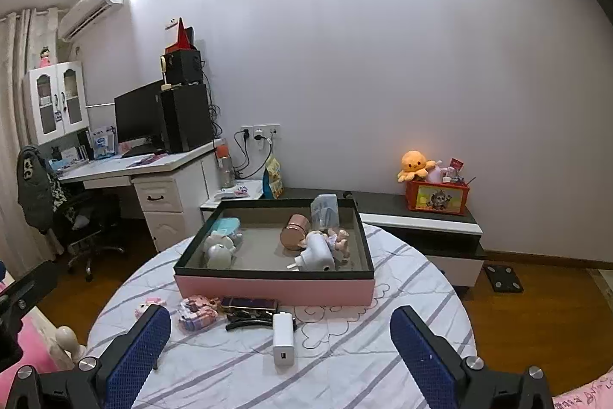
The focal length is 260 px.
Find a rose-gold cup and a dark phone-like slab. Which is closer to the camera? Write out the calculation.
Rose-gold cup: at (295, 231), depth ≈ 45.2 cm
Dark phone-like slab: at (248, 303), depth ≈ 35.6 cm
Compare the depths: 35.6 < 45.2
Closer to the camera: dark phone-like slab
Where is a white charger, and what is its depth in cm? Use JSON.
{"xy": [284, 343], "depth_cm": 26.4}
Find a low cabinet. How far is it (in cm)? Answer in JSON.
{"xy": [420, 219], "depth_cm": 115.4}
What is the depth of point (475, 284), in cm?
122.5
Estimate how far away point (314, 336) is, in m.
0.309
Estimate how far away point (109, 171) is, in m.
1.324
